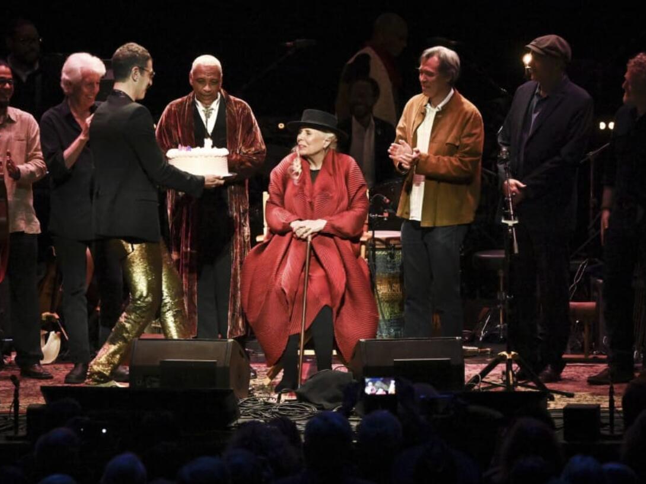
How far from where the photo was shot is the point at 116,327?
1367 cm

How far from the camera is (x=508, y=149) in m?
15.2

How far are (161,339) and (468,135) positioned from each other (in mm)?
2990

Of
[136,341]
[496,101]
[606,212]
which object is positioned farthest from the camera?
[496,101]

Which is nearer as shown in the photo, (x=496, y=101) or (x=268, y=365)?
(x=268, y=365)

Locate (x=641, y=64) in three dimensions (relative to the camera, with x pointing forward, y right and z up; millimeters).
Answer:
(14807, 2021, 1129)

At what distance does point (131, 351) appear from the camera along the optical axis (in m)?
12.8

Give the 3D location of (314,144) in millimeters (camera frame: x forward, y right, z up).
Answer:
(14625, -56, 610)

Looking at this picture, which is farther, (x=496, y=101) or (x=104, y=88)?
(x=496, y=101)

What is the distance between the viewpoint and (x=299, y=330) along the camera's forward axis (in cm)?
1428

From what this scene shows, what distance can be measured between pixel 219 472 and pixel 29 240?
8.60 meters

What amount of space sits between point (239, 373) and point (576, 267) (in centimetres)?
725

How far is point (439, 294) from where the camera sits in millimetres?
14824

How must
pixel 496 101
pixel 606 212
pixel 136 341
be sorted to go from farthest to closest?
pixel 496 101, pixel 606 212, pixel 136 341

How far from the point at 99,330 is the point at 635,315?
15.4ft

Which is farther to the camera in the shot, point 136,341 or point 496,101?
point 496,101

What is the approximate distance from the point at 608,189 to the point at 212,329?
2.82 meters

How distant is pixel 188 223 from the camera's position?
15.8 meters

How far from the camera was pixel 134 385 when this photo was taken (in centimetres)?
1276

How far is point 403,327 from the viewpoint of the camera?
1692 cm

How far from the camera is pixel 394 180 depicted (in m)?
18.6

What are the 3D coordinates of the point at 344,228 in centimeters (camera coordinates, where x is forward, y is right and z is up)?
(1441, 14, 8)

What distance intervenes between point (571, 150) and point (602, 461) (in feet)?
13.7
